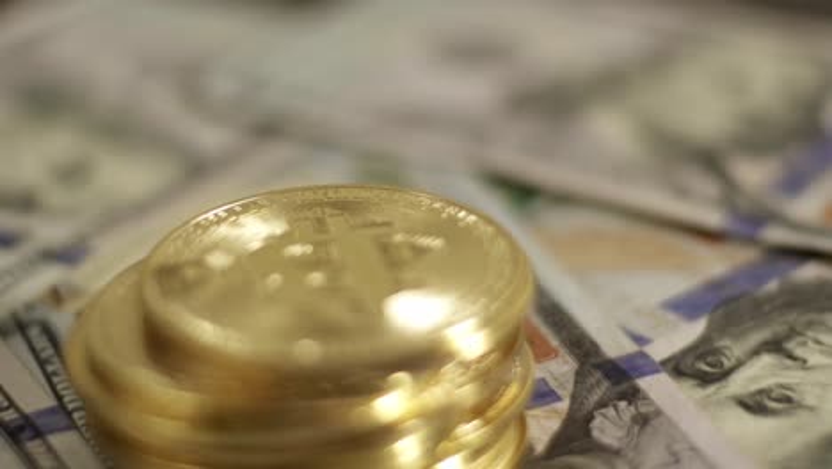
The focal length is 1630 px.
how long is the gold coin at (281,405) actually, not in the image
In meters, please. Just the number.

0.039

